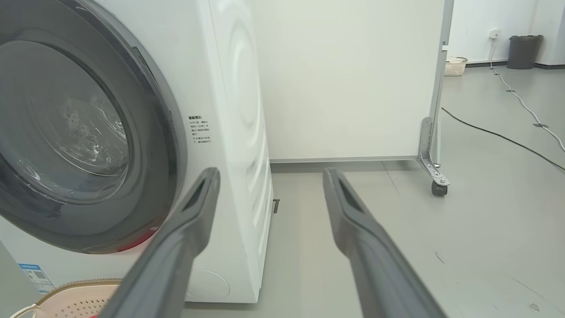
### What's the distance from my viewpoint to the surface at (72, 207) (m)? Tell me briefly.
The distance between the lens and the surface at (72, 207) is 0.457 m.

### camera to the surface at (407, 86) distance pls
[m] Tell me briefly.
In camera coordinates, the surface at (407, 86) has a depth of 0.902 m.

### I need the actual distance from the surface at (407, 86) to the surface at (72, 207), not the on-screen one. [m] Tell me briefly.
Taking depth into account, the surface at (407, 86) and the surface at (72, 207) are 0.963 m apart.

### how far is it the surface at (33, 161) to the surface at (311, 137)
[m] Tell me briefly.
The distance from the surface at (33, 161) to the surface at (311, 137) is 0.803 m.

